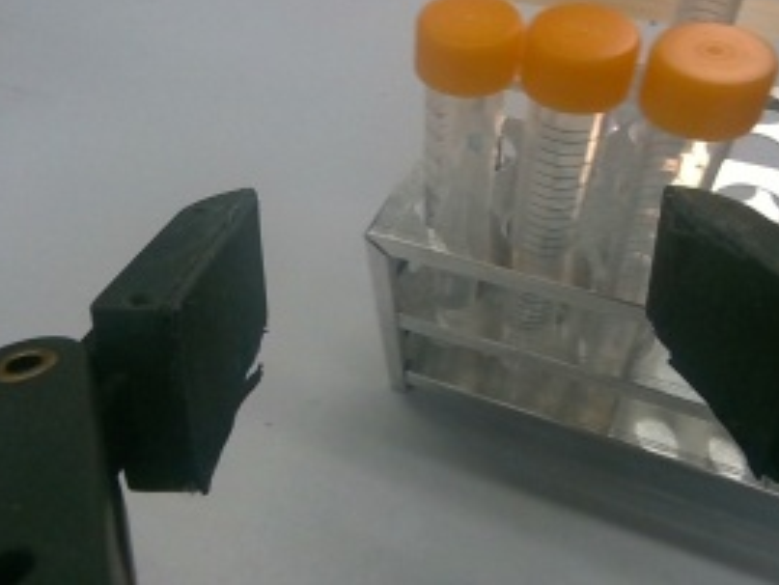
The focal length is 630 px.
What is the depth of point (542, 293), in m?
0.15
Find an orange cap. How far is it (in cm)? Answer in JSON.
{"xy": [710, 70], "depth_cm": 10.3}
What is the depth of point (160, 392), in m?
0.07
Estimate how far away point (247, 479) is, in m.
0.19
